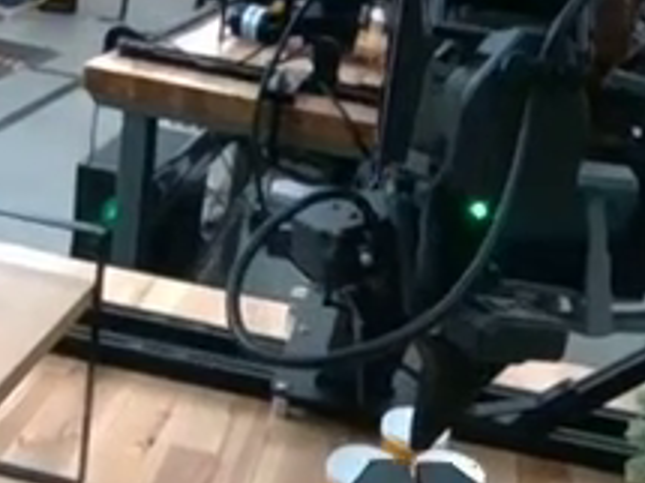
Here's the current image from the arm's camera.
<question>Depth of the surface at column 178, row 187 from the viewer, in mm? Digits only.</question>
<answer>2275</answer>
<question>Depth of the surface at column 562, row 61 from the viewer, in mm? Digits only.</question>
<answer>436</answer>
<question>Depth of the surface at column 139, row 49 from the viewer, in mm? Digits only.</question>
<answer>1946</answer>
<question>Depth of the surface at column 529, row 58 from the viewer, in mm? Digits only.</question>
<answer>432</answer>
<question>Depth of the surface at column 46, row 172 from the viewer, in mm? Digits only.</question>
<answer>3705</answer>
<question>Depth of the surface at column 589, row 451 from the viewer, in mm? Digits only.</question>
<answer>751</answer>
